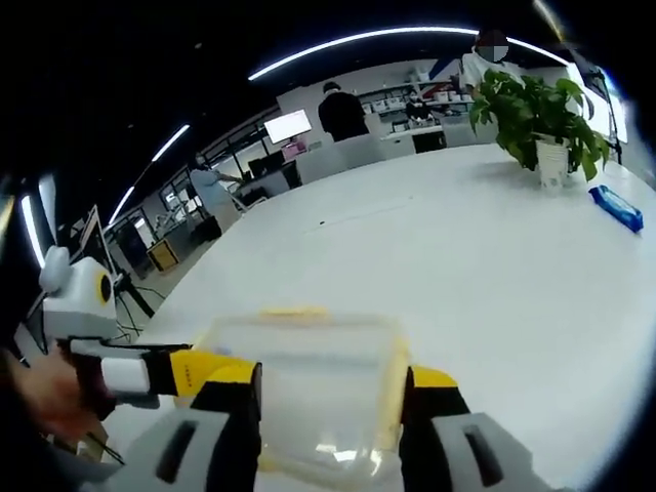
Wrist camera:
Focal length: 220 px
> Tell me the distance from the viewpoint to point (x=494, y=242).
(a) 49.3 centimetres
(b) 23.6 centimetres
(b) 23.6 centimetres
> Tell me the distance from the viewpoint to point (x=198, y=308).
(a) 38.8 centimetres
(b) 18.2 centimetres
(a) 38.8 centimetres
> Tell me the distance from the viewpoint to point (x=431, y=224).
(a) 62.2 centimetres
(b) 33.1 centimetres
(b) 33.1 centimetres
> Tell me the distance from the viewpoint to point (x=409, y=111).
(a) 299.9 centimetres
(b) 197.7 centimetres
(a) 299.9 centimetres
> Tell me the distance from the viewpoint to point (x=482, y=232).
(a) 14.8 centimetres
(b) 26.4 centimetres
(b) 26.4 centimetres
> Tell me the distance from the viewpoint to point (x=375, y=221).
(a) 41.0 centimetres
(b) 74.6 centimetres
(a) 41.0 centimetres
